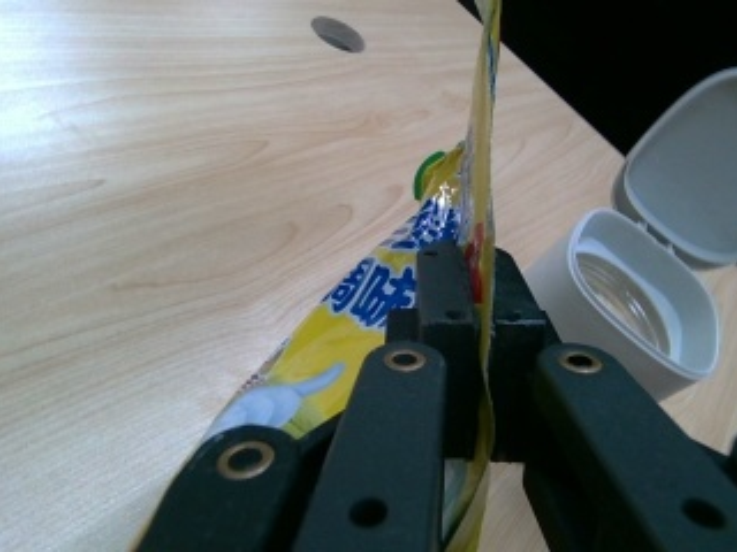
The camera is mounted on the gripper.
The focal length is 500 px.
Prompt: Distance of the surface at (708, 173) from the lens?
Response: 21.1 centimetres.

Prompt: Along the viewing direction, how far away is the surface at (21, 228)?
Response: 22.2 centimetres.

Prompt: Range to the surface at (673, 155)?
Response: 21.6 centimetres.

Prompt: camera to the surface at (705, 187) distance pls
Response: 21.4 centimetres.

